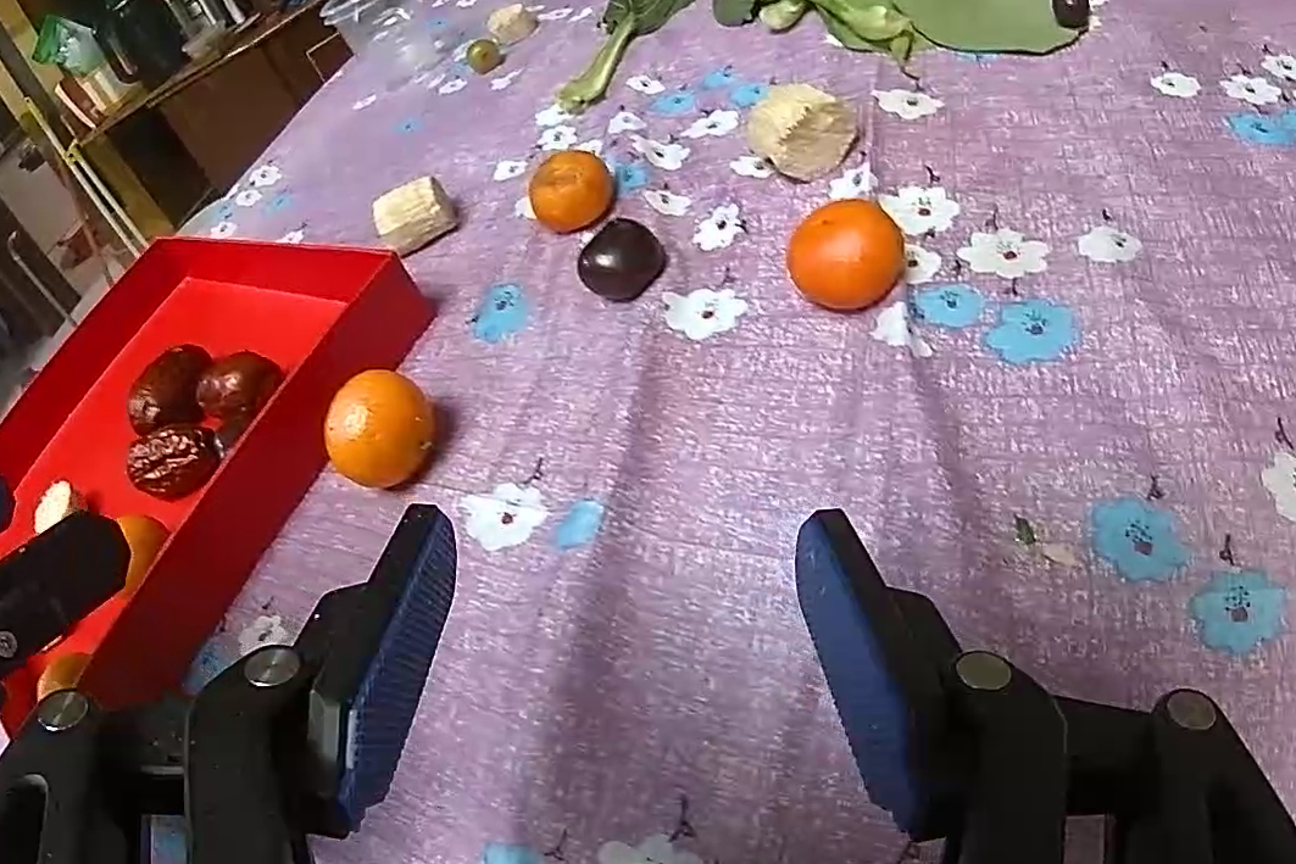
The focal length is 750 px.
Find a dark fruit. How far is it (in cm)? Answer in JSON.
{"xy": [622, 258], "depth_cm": 24.3}
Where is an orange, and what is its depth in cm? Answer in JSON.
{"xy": [846, 252], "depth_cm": 20.0}
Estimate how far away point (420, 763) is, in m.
0.158
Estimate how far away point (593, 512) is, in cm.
19.6
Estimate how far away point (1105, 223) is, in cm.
19.6
